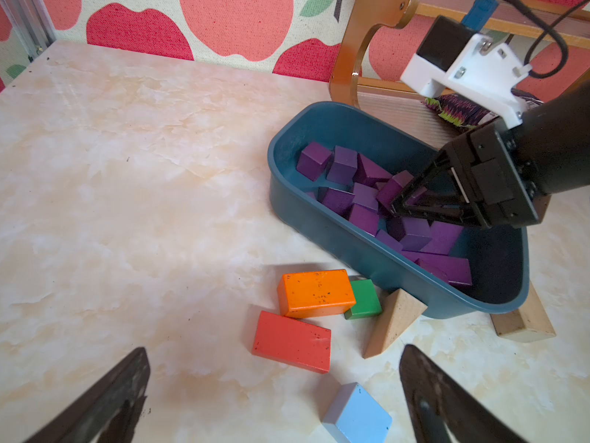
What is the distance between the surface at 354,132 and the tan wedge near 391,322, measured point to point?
19.9 centimeters or so.
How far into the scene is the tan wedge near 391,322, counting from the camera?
About 21.1 centimeters.
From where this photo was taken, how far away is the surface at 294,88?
Somewhere near 43.4 centimeters.
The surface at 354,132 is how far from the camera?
About 30.3 centimeters.
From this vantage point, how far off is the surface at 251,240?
Approximately 25.1 centimeters.
